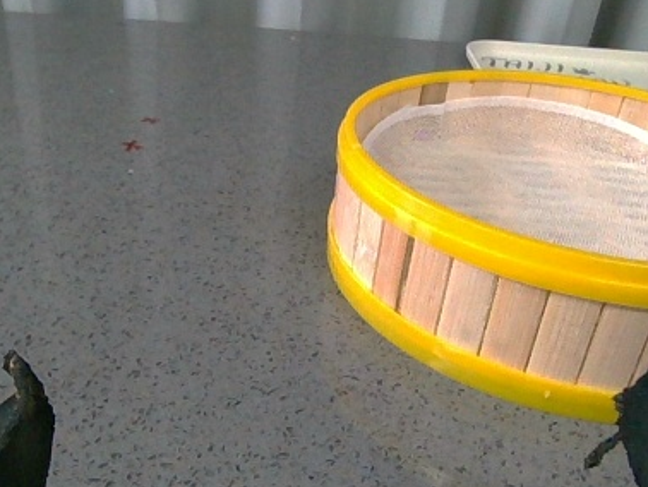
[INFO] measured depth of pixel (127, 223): 35.6 cm
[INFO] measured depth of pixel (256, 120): 50.3 cm
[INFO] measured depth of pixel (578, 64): 71.0 cm
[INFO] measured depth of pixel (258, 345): 27.7 cm
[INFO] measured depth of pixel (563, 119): 41.5 cm
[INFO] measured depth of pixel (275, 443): 23.2 cm
